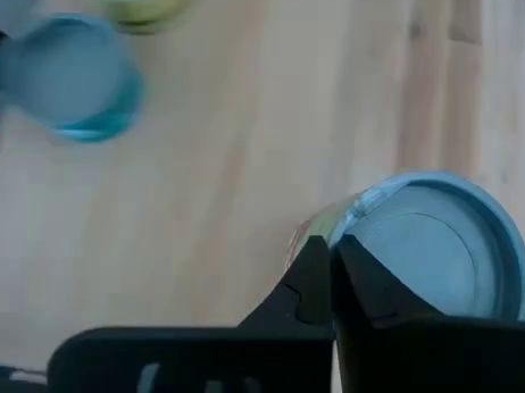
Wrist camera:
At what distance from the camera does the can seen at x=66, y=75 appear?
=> The range from the camera to the can seen at x=66, y=75 is 203 mm.
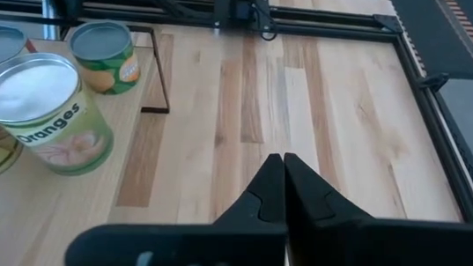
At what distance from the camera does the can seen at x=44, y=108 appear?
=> The range from the camera to the can seen at x=44, y=108 is 212 mm.
